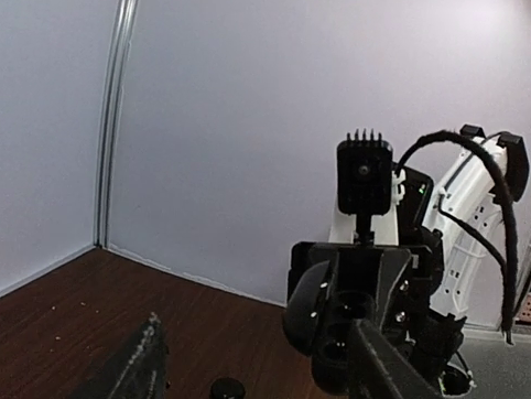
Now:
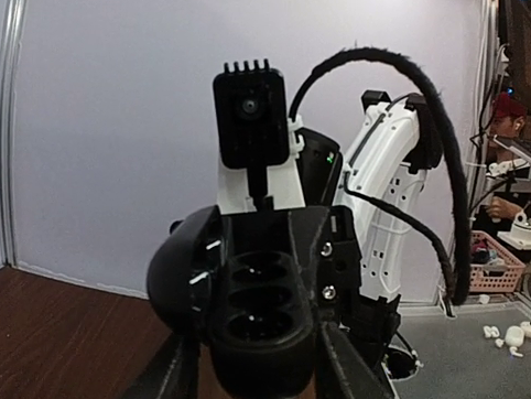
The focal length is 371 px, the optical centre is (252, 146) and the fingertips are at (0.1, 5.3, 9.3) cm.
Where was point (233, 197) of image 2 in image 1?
[342, 230]
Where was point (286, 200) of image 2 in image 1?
[384, 237]
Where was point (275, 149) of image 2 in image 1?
[380, 204]
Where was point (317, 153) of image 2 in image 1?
[412, 186]
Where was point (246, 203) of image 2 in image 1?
[352, 235]
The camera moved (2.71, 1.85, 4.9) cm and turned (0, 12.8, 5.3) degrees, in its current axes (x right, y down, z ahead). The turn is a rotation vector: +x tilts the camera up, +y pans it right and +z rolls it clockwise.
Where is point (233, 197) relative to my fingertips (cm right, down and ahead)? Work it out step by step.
Match in image 1: (342, 230)
Lens distortion: too large to triangulate
Estimated depth: about 19.8 cm
Right of the camera = (x - centre x) * depth / focal length = (233 - 252) * 19.8 / 371 = -1.0 cm
Down from the camera = (y - centre y) * depth / focal length = (197 - 146) * 19.8 / 371 = 2.7 cm
Offset = (right, down, depth) - fingertips = (-1.0, 2.7, 19.8) - (0.1, 5.3, 9.3) = (-1.1, -2.6, 10.5) cm
Between the fingers? no
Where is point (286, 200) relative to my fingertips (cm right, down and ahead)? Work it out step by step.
Match in image 1: (384, 237)
Lens distortion: too large to triangulate
Estimated depth: about 20.0 cm
Right of the camera = (x - centre x) * depth / focal length = (286 - 252) * 20.0 / 371 = 1.8 cm
Down from the camera = (y - centre y) * depth / focal length = (200 - 146) * 20.0 / 371 = 2.9 cm
Offset = (right, down, depth) - fingertips = (1.8, 2.9, 20.0) - (0.1, 5.3, 9.3) = (1.7, -2.4, 10.7) cm
Between the fingers? no
